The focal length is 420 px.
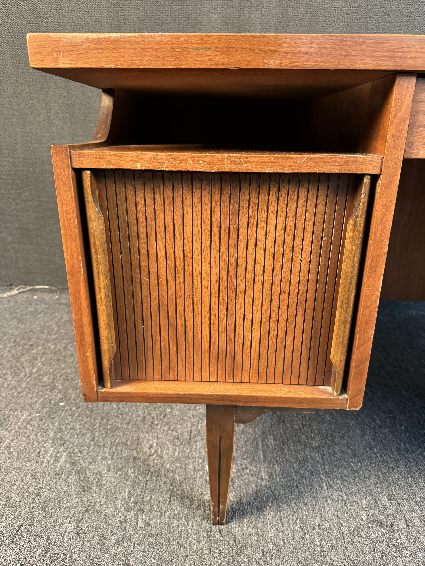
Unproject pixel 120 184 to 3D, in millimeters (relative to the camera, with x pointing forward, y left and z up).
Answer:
(471, 102, 110)

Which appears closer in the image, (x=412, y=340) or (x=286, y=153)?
(x=286, y=153)

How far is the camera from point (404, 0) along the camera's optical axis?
3.63 ft

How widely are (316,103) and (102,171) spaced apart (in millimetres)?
465

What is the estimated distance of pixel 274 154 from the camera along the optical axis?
455 millimetres

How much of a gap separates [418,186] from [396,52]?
68 centimetres

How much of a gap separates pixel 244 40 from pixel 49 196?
1.18 meters

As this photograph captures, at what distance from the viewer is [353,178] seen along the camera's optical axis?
46cm

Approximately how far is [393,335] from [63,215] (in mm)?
1084

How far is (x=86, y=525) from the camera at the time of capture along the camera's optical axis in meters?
0.67

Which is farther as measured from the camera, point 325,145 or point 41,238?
point 41,238

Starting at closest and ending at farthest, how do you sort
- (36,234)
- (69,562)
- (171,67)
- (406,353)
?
(171,67)
(69,562)
(406,353)
(36,234)

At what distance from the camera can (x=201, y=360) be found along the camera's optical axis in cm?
54

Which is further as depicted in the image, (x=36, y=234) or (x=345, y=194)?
(x=36, y=234)

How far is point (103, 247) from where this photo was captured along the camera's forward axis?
49 centimetres

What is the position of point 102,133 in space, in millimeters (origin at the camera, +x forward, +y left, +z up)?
(622, 161, 220)

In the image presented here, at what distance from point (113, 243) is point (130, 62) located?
0.19 meters

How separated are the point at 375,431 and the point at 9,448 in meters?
0.74

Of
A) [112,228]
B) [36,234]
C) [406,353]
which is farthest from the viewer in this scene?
[36,234]

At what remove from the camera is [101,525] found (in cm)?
67

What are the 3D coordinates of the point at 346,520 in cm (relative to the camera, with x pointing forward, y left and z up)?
(69, -22, -38)

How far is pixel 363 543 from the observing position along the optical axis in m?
0.65

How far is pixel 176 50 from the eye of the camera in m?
0.41
